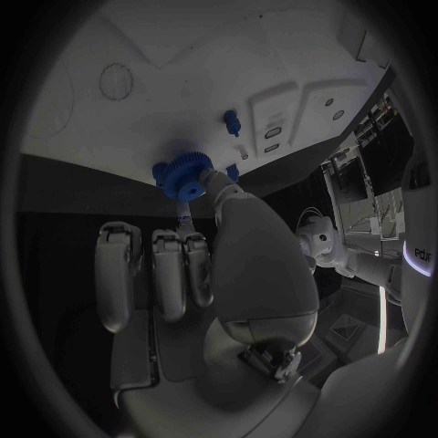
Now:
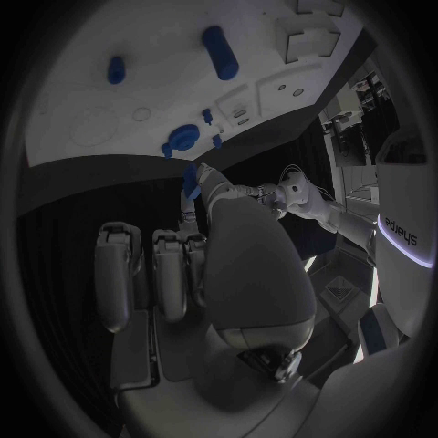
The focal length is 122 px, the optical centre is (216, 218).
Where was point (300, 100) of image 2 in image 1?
[332, 128]
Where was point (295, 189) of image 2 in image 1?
[322, 238]
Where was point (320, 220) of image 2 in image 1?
[338, 266]
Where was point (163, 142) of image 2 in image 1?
[157, 160]
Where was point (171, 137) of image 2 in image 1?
[169, 152]
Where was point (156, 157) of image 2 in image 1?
[145, 184]
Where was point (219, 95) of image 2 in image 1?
[256, 89]
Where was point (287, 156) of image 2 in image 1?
[290, 199]
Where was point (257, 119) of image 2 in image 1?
[285, 149]
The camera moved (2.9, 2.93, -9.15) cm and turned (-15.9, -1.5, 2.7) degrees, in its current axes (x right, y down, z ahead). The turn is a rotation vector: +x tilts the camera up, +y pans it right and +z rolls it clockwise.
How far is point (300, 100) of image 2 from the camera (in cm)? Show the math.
In image 1: (332, 128)
Lens distortion: too large to triangulate
Depth by eye ≈ 18.3 cm
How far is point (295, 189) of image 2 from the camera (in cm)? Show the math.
In image 1: (322, 238)
Lens distortion: too large to triangulate
Depth by eye ≈ 32.3 cm
